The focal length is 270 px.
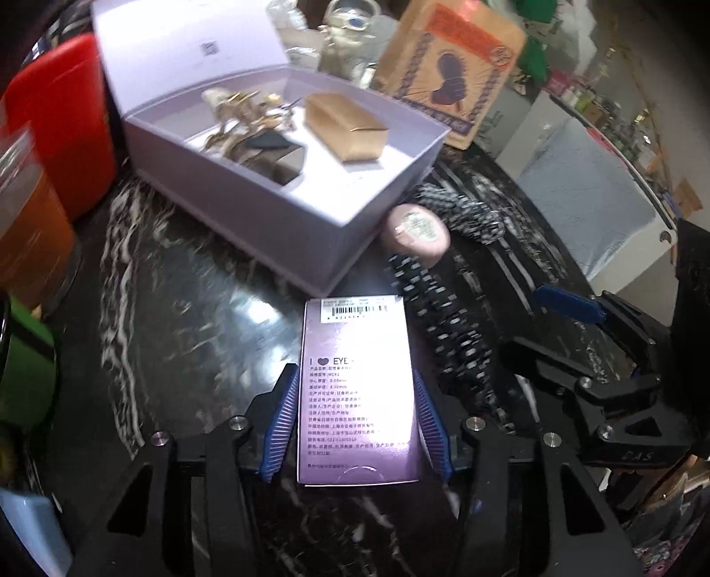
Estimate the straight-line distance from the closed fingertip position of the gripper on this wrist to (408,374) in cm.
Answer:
2.9

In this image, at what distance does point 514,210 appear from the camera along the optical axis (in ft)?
0.993

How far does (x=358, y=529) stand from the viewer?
0.100 metres

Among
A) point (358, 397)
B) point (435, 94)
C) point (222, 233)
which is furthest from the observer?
point (435, 94)

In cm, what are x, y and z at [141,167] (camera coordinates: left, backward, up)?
(18.4, -16.1, 11.5)

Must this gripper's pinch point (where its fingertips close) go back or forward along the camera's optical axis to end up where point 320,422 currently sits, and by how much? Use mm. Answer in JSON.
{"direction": "back", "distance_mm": 30}

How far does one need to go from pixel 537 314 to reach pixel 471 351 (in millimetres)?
128

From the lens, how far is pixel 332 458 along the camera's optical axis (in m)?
0.093

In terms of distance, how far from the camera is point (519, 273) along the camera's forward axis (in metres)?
0.234

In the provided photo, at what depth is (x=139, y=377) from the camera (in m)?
0.106

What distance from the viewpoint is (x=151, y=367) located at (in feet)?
0.365

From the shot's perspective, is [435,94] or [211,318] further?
[435,94]

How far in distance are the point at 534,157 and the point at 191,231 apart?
5.854 feet

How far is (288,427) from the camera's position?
9.0cm

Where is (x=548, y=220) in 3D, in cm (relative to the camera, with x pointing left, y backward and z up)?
(-62.0, -67.9, 25.5)

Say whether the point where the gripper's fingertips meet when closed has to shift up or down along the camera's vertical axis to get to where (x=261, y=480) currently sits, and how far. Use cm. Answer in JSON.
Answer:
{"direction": "down", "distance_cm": 1.8}

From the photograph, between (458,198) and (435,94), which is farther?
(435,94)

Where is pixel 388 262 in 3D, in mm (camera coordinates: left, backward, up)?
(-24, -186, 26)

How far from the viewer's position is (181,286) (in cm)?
13.8

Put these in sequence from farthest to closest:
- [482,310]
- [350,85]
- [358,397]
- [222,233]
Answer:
[350,85] → [482,310] → [222,233] → [358,397]

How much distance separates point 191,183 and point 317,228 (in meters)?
0.102

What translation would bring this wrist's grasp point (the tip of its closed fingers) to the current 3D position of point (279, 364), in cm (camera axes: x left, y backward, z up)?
(3.8, -0.4, 0.2)

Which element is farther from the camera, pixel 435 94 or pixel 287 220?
pixel 435 94

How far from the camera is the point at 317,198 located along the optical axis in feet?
0.656

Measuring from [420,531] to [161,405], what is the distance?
0.494 feet

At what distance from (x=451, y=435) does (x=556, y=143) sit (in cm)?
99.8

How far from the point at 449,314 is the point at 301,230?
0.311 feet
